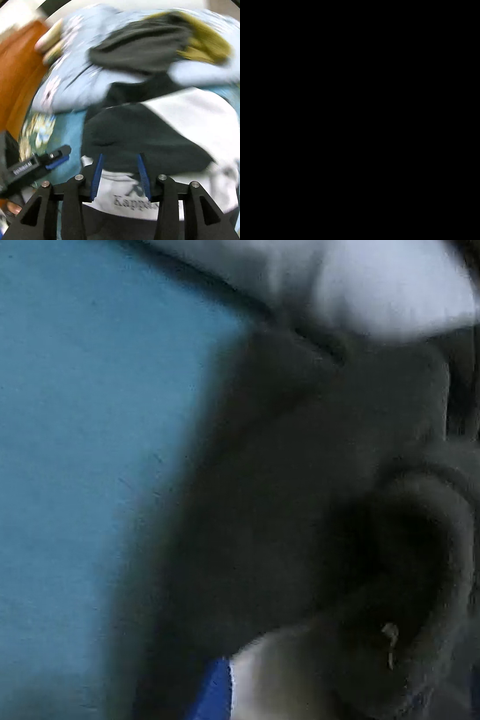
<question>How far is the spot at pixel (x=108, y=711) from where the picture was taken? I need it in centimeters. Format: JSON</question>
<answer>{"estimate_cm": 15.6}</answer>
<question>Which is the closer of the two, the spot at pixel (x=340, y=517) or the spot at pixel (x=172, y=422)? Format: JSON</question>
<answer>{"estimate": "spot at pixel (x=340, y=517)"}</answer>
<question>40cm — is the spot at pixel (x=248, y=429) closer than that to the camera? Format: JSON</question>
<answer>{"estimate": true}</answer>
<question>Tell me how far into the scene the spot at pixel (x=238, y=358) sits, measured from the camera. I need it in centimeters. Format: JSON</question>
<answer>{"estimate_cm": 22.4}</answer>
<question>Give the 3D distance separating the spot at pixel (x=243, y=702) and the spot at pixel (x=172, y=422). I need it in centimeters. Format: JSON</question>
<answer>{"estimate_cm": 10.3}</answer>
